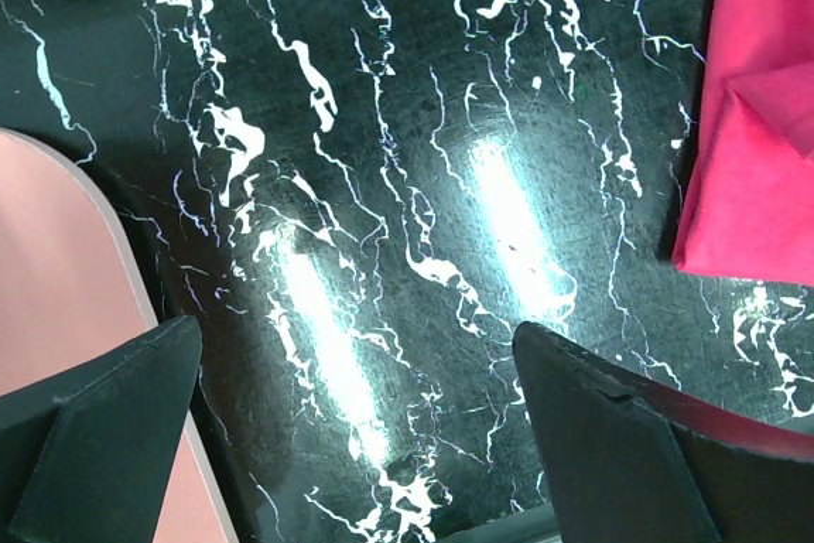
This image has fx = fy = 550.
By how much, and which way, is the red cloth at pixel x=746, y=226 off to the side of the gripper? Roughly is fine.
0.22 metres to the right
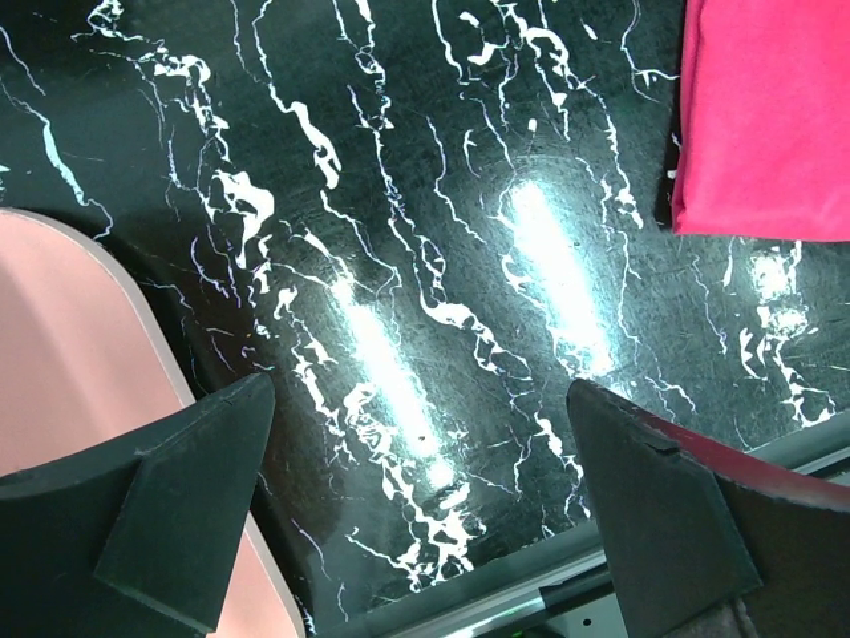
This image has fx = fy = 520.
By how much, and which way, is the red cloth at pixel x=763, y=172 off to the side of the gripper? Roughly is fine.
0.19 metres to the right
